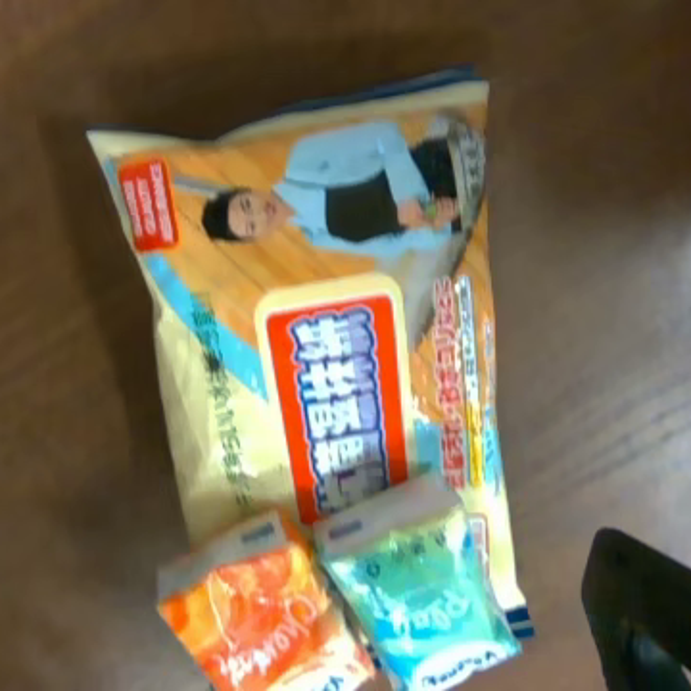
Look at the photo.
To place a cup beside the yellow packet at 302,288 on the side away from the teal sachet at 425,595, should it go right or left of the yellow packet at 302,288 in the image?
Answer: left
Suppose a check flags an error unless the teal sachet at 425,595 sits right of the gripper from the camera's view. Would the check pass?
Answer: yes
In a NumPy image array indexed as img[row, col] with row 0 at the top, is the row index of the yellow packet at 302,288 smaller than that of the teal sachet at 425,595?
Answer: yes
